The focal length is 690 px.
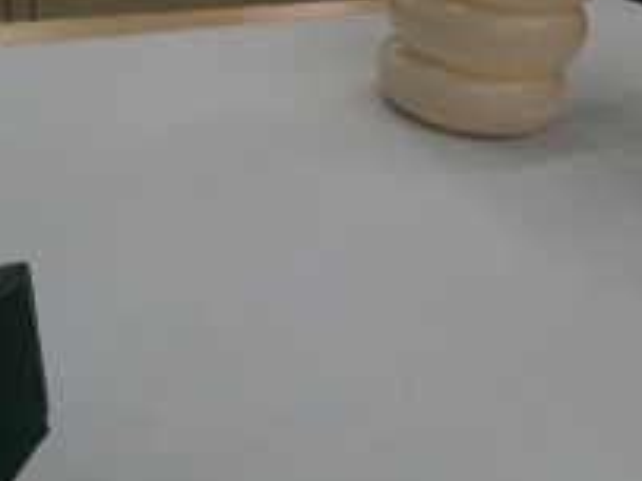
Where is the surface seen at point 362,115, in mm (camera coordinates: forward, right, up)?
(369, 22, 66)

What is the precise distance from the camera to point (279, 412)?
189mm

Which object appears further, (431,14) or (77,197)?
(431,14)

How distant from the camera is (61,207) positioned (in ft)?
0.85

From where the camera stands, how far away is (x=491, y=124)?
0.35 m

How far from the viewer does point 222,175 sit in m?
0.30

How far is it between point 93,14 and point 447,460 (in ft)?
5.03

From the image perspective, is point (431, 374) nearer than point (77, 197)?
Yes

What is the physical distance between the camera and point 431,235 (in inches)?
10.93

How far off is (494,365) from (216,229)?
0.372 feet

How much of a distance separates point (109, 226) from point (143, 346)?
67mm

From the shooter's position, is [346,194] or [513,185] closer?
[346,194]

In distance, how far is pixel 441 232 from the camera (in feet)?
0.92

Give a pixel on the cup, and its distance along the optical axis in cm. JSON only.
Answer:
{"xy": [498, 20], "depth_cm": 32.8}

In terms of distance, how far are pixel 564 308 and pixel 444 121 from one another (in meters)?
0.14

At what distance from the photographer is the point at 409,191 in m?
0.31

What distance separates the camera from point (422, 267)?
0.26 meters

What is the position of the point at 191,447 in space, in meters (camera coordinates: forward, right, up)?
(0.174, -0.034, -0.054)
